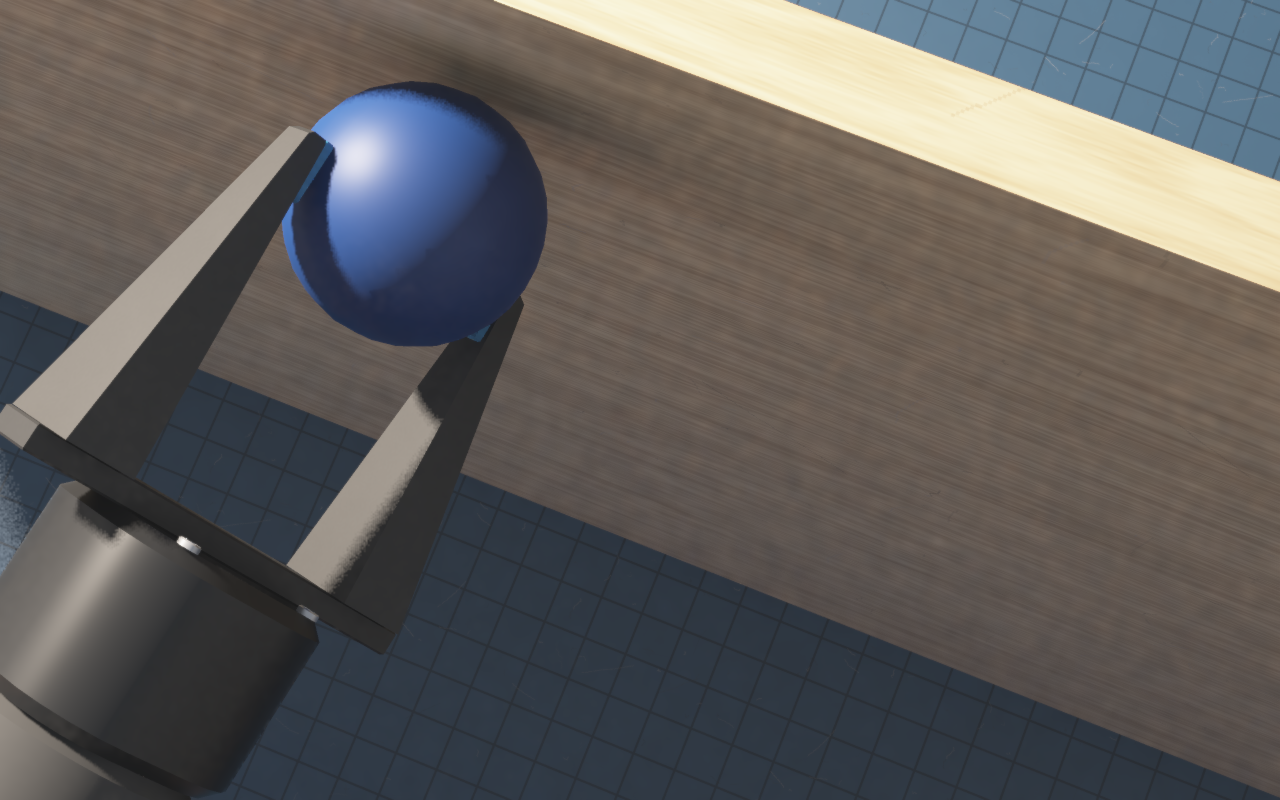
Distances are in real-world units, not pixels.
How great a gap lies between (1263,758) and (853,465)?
0.430m

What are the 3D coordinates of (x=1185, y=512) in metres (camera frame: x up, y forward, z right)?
(-0.032, 0.589, 0.153)

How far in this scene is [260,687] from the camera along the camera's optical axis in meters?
0.425

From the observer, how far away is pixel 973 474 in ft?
2.143

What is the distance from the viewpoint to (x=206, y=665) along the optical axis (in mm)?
414

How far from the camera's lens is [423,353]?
0.852 metres

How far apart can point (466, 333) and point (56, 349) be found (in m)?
0.864

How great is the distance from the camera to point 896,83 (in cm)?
39.6

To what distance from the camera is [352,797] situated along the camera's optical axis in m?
1.195

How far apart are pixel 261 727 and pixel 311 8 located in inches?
6.06

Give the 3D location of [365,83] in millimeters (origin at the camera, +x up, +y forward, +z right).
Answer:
(75, 494, -65)

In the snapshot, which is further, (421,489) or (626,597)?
(626,597)

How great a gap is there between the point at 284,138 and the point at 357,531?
0.089 m

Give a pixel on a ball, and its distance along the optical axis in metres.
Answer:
(418, 215), 0.422 metres

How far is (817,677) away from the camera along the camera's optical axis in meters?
1.200

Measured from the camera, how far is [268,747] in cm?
120.2

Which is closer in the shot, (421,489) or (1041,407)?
(421,489)

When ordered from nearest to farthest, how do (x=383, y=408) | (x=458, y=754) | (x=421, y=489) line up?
(x=421, y=489) → (x=383, y=408) → (x=458, y=754)
